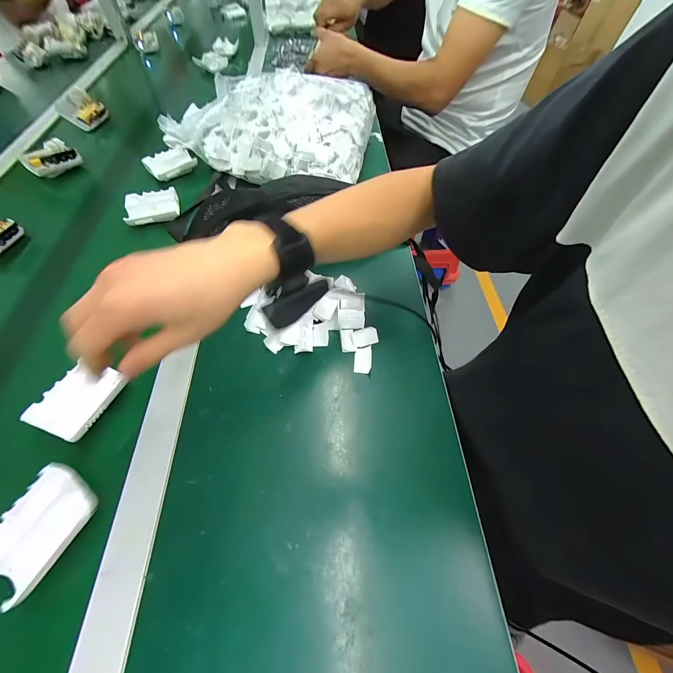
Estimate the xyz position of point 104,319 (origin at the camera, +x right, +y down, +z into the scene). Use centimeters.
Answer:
(-15.1, -1.1, 19.1)

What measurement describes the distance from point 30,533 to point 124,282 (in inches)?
9.49

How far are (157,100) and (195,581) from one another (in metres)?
1.358

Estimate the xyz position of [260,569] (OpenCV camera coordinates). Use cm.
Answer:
(-6.7, 20.3, 25.5)

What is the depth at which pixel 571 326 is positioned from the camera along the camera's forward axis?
196 millimetres

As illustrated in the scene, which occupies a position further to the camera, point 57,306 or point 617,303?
point 57,306

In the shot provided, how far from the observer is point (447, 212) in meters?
0.259

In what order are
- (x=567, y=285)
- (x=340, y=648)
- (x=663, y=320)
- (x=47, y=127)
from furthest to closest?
1. (x=47, y=127)
2. (x=340, y=648)
3. (x=567, y=285)
4. (x=663, y=320)

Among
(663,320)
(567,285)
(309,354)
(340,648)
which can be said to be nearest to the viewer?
(663,320)

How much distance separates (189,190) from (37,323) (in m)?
0.347

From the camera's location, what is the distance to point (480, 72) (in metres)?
0.668

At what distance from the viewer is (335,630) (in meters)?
0.236

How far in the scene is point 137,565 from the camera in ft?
0.838

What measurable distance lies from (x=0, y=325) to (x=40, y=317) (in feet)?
0.138

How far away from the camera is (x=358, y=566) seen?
0.846ft

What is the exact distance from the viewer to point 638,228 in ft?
0.515

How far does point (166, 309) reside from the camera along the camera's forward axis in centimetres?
20.5

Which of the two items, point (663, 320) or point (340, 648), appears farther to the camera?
point (340, 648)

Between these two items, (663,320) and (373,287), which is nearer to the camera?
(663,320)

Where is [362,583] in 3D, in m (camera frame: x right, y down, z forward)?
(0.022, 0.212, 0.250)

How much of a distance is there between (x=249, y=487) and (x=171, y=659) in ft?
0.410

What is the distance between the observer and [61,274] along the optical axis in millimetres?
476

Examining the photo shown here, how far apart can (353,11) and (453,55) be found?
0.467 metres
